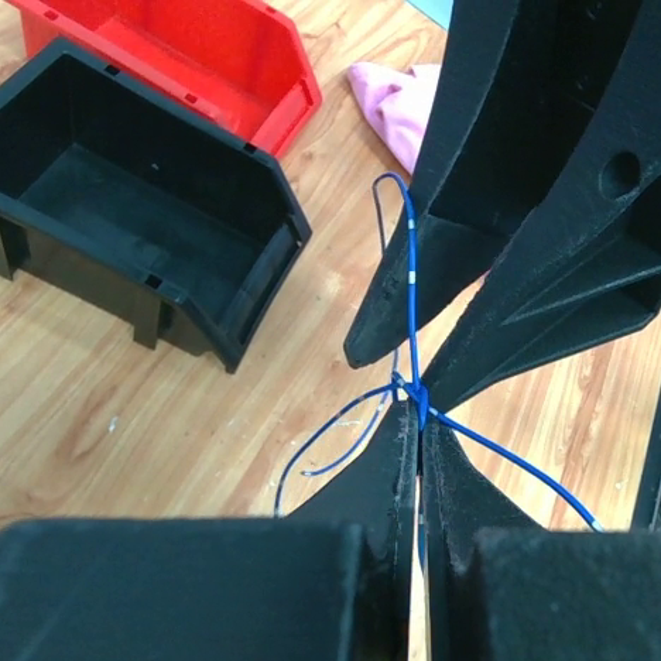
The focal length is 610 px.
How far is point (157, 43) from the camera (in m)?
0.475
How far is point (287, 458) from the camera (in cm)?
38.6
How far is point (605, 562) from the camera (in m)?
0.033
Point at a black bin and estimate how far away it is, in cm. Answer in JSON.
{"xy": [119, 198], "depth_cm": 40.8}
